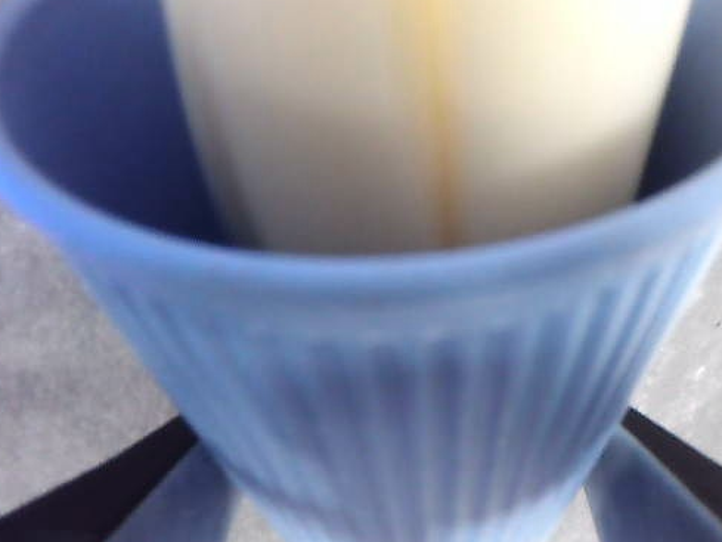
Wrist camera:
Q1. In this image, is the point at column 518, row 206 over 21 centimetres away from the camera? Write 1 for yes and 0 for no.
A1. 0

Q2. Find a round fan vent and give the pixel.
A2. no round fan vent visible

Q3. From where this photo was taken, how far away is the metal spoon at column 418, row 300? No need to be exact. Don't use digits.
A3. no metal spoon visible

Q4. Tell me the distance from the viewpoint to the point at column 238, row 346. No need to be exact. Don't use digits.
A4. six centimetres

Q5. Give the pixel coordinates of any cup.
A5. column 418, row 361

